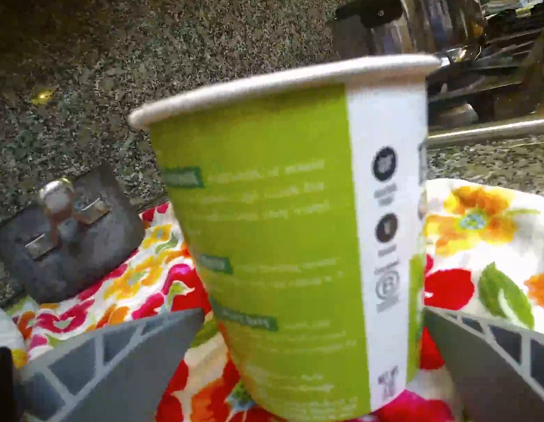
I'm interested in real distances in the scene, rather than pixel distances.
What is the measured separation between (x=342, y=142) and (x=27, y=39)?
0.60m

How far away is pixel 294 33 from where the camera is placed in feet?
2.60

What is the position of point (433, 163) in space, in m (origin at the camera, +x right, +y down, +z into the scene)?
(0.127, -0.038, 0.254)

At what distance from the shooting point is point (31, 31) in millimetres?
463

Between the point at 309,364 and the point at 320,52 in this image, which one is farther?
the point at 320,52

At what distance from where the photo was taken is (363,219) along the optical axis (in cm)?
6.6

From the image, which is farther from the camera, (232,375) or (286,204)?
(232,375)

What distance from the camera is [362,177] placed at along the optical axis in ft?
0.21

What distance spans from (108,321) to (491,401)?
0.25m

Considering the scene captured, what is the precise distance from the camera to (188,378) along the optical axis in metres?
0.15

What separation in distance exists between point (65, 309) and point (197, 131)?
32.1 centimetres

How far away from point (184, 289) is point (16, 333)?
0.17 m

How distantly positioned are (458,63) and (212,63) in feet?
1.51

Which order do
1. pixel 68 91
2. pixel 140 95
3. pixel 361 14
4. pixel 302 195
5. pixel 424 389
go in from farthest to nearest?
pixel 140 95 → pixel 68 91 → pixel 361 14 → pixel 424 389 → pixel 302 195

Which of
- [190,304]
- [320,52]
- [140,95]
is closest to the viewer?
[190,304]

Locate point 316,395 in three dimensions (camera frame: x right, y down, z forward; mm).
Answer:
(11, 50, 87)

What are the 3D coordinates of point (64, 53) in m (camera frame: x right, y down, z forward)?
(-0.322, -0.240, 0.497)

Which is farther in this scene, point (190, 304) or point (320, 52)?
point (320, 52)

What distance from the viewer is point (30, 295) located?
338 millimetres

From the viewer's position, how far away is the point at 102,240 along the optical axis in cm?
34.1

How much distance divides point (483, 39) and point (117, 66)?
1.801ft

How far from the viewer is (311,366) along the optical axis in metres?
0.08

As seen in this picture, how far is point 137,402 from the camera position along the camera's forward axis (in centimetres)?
8.2
